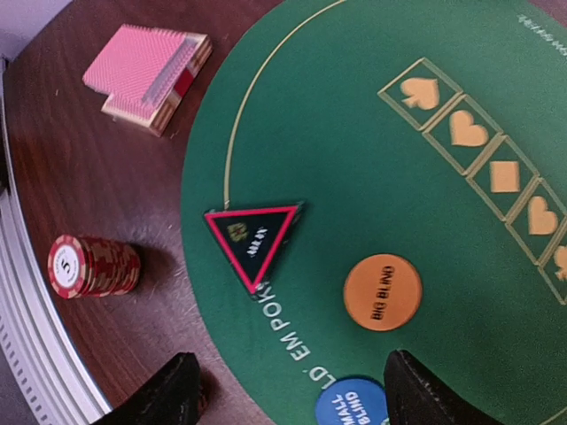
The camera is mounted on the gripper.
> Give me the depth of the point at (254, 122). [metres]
0.214
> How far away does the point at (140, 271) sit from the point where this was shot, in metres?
0.206
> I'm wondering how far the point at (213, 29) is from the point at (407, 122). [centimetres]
19.5
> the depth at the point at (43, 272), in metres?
0.220
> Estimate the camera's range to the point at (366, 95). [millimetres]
207
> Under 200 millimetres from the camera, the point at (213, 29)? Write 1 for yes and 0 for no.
0
